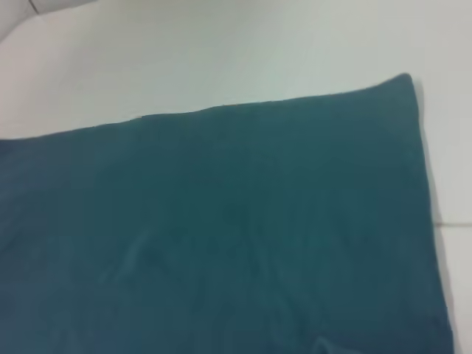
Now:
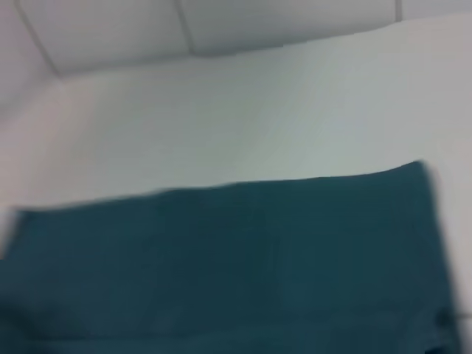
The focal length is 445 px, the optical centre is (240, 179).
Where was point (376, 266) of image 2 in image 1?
[363, 171]
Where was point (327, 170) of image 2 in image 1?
[317, 85]
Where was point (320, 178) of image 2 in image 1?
[309, 93]
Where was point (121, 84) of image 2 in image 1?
[105, 17]
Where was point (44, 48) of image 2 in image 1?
out of view
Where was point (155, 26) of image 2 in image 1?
out of view
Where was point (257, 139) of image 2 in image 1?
[246, 61]
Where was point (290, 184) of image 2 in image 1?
[279, 101]
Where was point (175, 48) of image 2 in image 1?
out of view
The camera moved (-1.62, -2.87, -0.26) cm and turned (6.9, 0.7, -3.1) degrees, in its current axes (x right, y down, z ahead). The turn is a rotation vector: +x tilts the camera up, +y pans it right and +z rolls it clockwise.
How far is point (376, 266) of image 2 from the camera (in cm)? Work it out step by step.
Same point in image 1: (363, 171)
Lens distortion: small
Without the rotation = (363, 171) rotated by (-6.9, -0.7, 3.1) degrees = (357, 231)
Parallax in y = 231 - 266 = -35 px
Pixels from centre = 231 - 179 = 52 px
Depth = (focal length * move down - pixels from centre * move ahead) / parallax = (445 * (-2.87) - 52 * (-0.26)) / (-35) = (-1277.15 - (-13.52)) / (-35) = -1263.63 / (-35) = 36.1 cm
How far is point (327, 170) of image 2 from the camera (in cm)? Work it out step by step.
Same point in image 1: (317, 85)
Lens distortion: small
Without the rotation = (317, 85) rotated by (-6.9, -0.7, 3.1) degrees = (314, 144)
Parallax in y = 144 - 170 = -26 px
Pixels from centre = 144 - 179 = -35 px
Depth = (focal length * move down - pixels from centre * move ahead) / parallax = (445 * (-2.87) - (-35) * (-0.26)) / (-26) = (-1277.15 - 9.1) / (-26) = -1286.25 / (-26) = 49.5 cm
